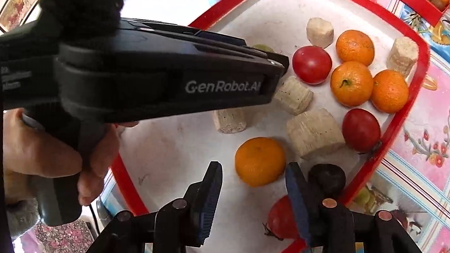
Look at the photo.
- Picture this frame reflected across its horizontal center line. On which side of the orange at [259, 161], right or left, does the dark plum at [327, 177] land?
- right
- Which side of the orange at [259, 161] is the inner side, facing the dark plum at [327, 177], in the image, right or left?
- right
